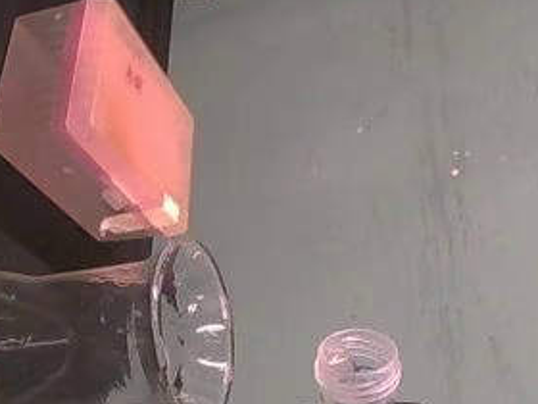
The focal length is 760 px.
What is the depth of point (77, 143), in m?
0.349
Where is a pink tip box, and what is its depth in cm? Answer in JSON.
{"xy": [93, 124], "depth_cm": 34.8}
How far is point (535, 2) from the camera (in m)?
0.952
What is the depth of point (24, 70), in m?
0.366
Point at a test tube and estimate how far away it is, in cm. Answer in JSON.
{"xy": [358, 370], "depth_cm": 14.8}
